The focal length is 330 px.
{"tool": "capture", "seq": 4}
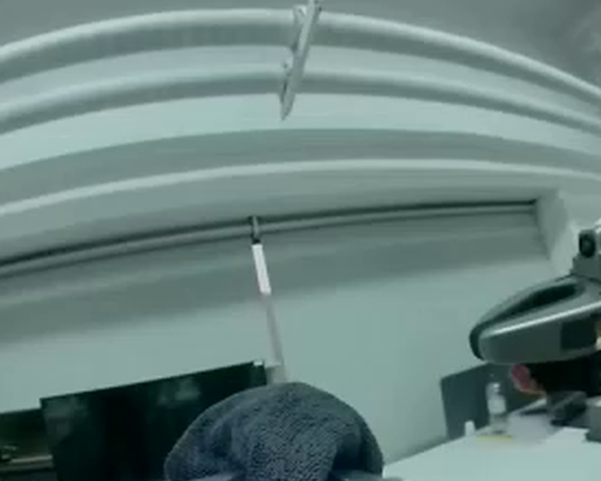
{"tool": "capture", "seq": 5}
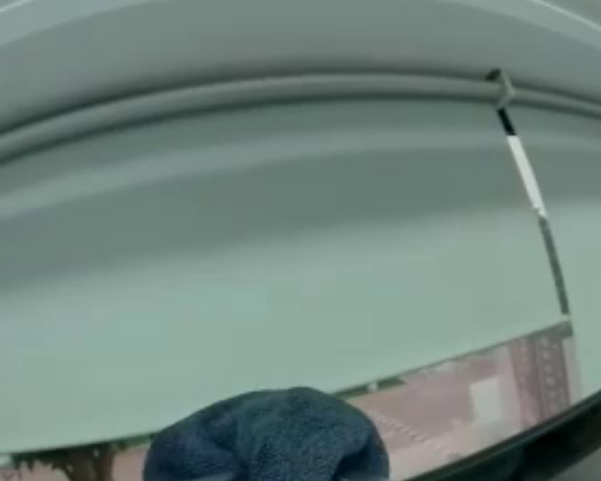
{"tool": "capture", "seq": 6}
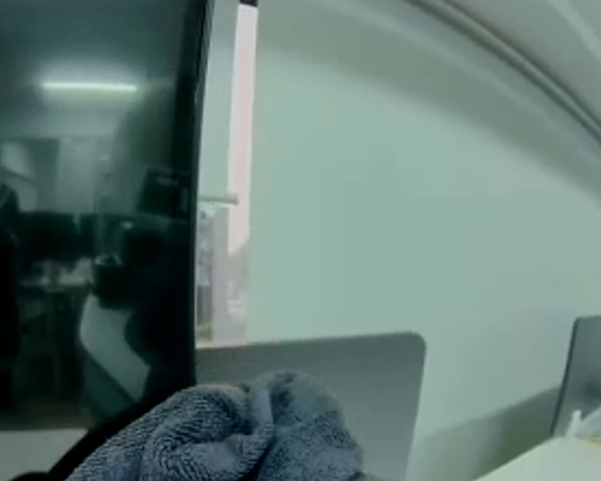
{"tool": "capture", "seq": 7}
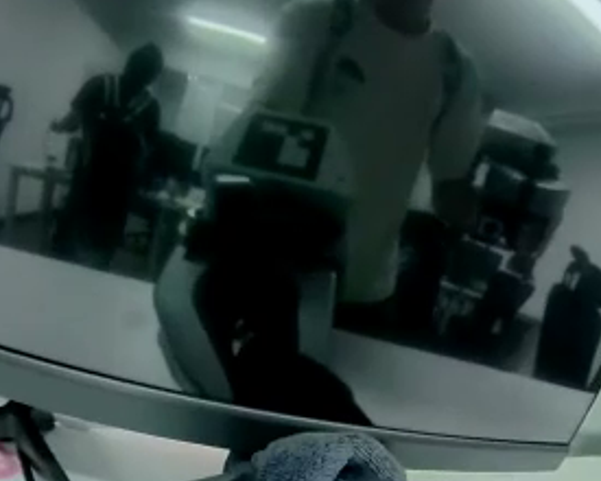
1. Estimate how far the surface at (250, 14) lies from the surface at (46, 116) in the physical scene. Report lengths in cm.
~6.5 cm
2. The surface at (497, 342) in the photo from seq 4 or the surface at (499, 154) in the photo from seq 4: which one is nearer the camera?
The surface at (497, 342) in the photo from seq 4
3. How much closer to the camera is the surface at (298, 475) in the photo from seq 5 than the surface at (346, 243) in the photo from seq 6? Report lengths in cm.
53.8 cm
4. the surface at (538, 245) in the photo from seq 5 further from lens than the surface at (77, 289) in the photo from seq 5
Yes
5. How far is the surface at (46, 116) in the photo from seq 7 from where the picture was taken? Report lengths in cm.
~8.1 cm
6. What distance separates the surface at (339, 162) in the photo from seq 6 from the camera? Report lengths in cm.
~62.2 cm
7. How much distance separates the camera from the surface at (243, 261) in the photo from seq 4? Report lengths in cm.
~138.1 cm
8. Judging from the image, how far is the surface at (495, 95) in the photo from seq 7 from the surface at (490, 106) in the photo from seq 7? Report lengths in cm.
~0.5 cm
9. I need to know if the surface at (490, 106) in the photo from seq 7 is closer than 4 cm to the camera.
No
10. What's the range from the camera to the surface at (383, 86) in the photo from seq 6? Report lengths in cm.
~68.5 cm
